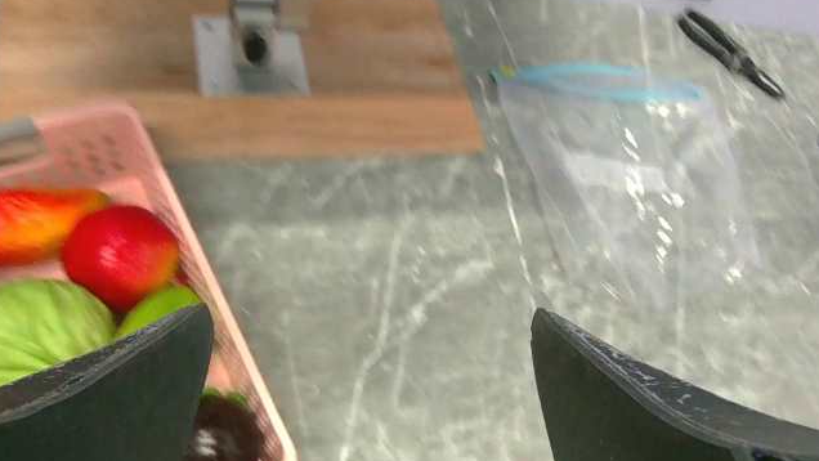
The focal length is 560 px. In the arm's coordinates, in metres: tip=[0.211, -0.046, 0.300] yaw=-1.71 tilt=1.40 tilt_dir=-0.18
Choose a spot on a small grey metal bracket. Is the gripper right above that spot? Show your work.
Small grey metal bracket: at (251, 45)
Where the gripper would land: (290, 450)
Offset right in the picture: about -0.068 m
Offset up in the picture: about 0.342 m
Picture right, in the arm's axes = (cos(yaw), sin(yaw)) = (cos(-1.71), sin(-1.71)) = (-0.139, -0.990)
Picture up, in the arm's axes = (-sin(yaw), cos(yaw)) = (0.990, -0.139)
Move = offset right * picture right + offset up * picture up = -0.068 * (-0.139, -0.990) + 0.342 * (0.990, -0.139) = (0.348, 0.020) m
New position = tip + move = (0.211, -0.046) + (0.348, 0.020) = (0.559, -0.026) m
Length of the move = sqrt(0.348^2 + 0.020^2) = 0.349 m
Lined up (within 0.02 m)? 0.349 >= 0.02, so no
